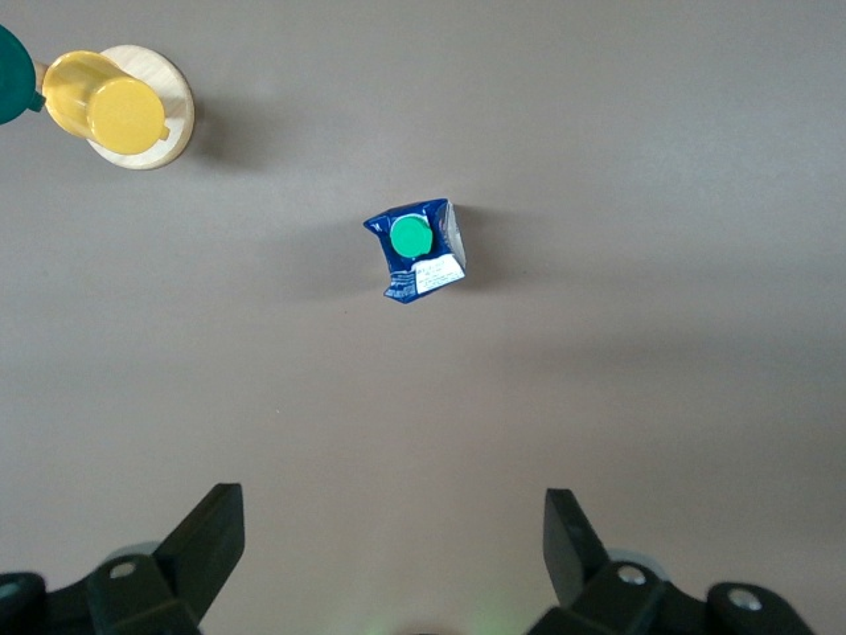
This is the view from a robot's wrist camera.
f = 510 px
**how much to move the arm left or right and up or down so it lines up with the yellow plastic cup at (98,102)
In centimetres, please.**
left: 26.0 cm / up: 22.0 cm

**What forward advance puts the fingertips level with the green cap at (413,234)? In centimetres, please.**
23.4 cm

**How much reach is still needed along the approach axis to get level with the yellow plastic cup at (98,102)? In centimetres, please.**
27.3 cm

**Please report the up or down distance, in the wrist camera image, between the gripper's pointing line and the green cap at (413,234). In centimetres, please.**
up: 10.9 cm

